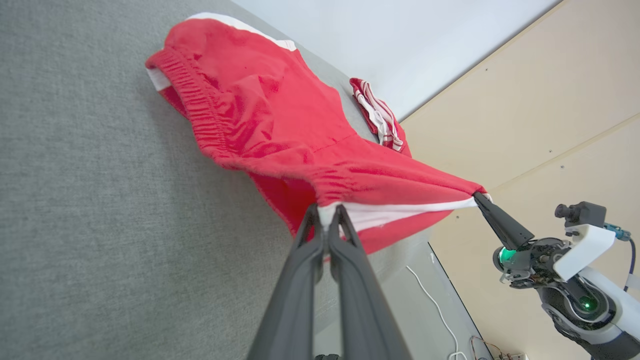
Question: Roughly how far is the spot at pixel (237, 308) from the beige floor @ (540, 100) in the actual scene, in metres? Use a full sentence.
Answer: The real-world distance between the spot at pixel (237, 308) and the beige floor @ (540, 100) is approximately 1.342 metres.

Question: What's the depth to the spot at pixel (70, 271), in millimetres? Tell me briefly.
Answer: The depth of the spot at pixel (70, 271) is 105 millimetres.

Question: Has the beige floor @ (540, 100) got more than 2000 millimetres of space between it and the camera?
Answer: nope

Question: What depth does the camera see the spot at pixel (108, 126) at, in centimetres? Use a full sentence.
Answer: The spot at pixel (108, 126) is at a depth of 14.3 centimetres.

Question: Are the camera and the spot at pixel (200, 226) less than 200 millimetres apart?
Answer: yep

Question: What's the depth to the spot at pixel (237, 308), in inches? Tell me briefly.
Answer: The spot at pixel (237, 308) sits 6.0 inches from the camera.

